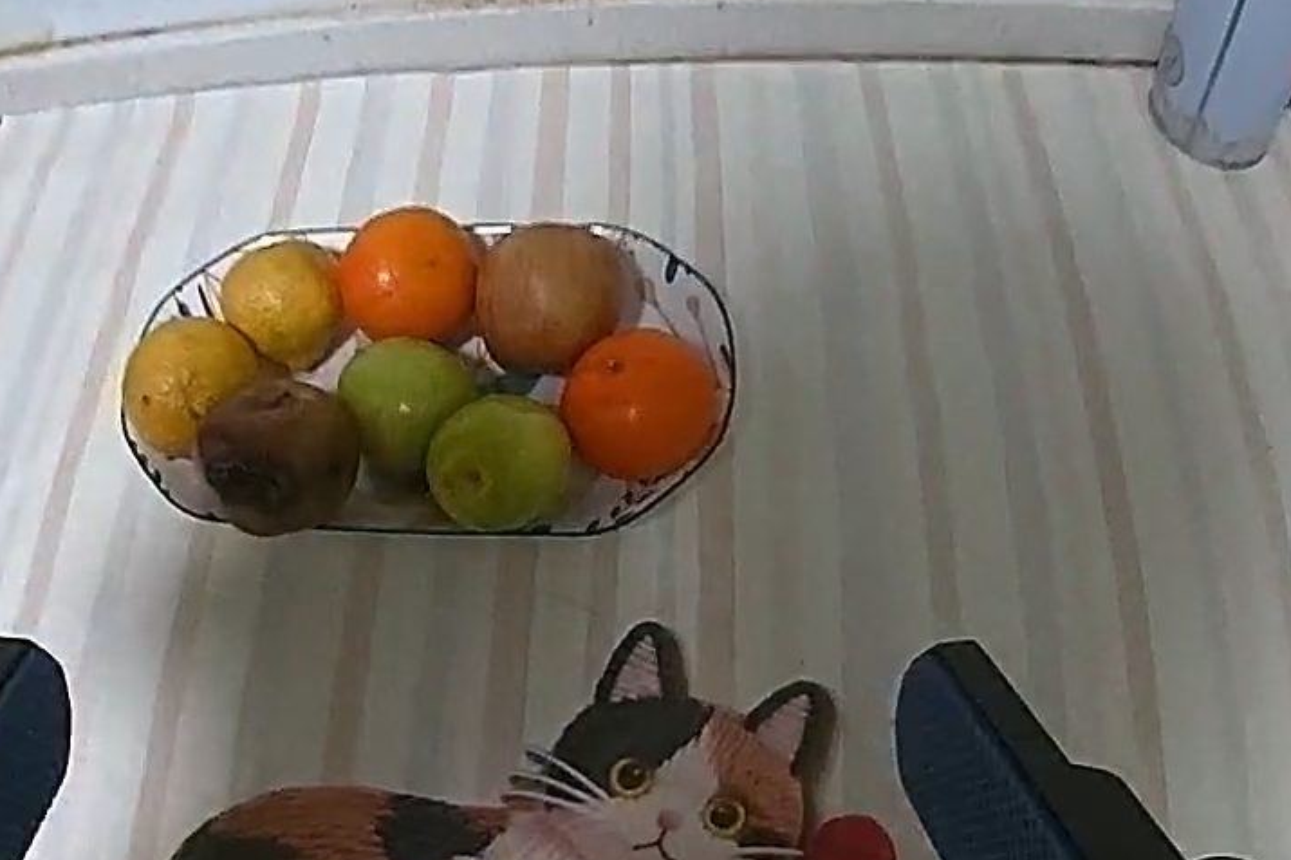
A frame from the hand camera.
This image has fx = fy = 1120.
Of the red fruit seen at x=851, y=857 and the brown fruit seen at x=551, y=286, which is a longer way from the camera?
the brown fruit
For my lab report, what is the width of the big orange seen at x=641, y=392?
6.2cm
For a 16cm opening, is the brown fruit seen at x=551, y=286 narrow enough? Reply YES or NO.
YES
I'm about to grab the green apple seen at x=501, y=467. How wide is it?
5.5cm
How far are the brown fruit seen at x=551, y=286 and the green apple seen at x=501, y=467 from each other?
8.4cm
